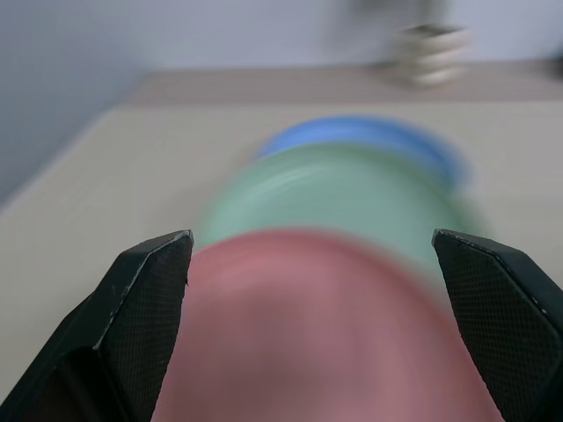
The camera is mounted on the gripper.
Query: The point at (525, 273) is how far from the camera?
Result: Approximately 0.069 m.
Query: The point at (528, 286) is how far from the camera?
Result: Approximately 0.065 m.
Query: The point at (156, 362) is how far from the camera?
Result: Approximately 0.073 m.
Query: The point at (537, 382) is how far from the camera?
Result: Approximately 0.061 m.
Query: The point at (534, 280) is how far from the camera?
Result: Approximately 0.067 m.
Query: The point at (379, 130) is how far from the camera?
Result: Approximately 0.386 m.
